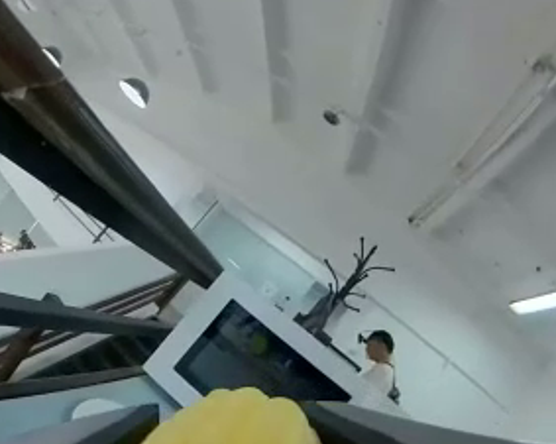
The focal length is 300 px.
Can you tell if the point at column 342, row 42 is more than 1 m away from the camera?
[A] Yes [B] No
[A]
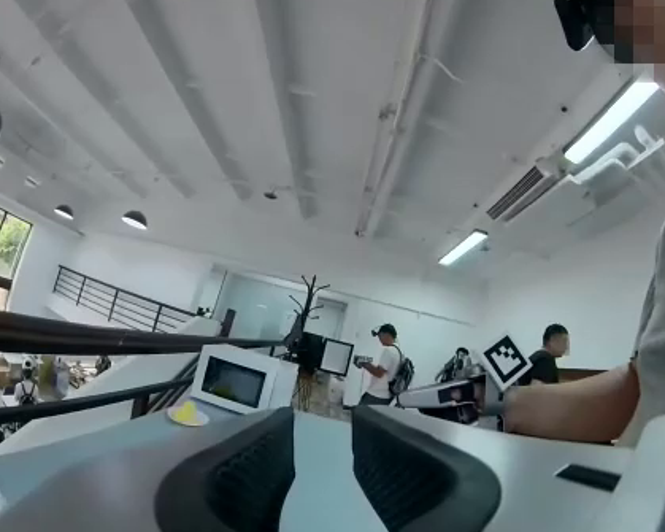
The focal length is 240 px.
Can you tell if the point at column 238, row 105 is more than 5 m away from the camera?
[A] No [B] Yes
[A]
